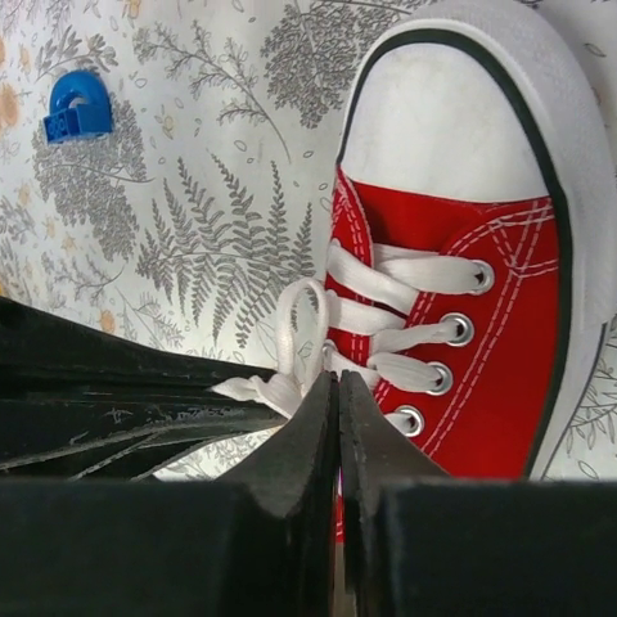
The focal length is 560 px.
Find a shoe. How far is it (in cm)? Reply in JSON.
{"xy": [468, 298], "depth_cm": 15.5}
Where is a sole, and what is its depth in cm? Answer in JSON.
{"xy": [495, 28], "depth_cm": 13.6}
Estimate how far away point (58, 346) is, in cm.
14.6
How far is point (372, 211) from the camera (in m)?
0.17
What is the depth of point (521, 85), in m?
0.13
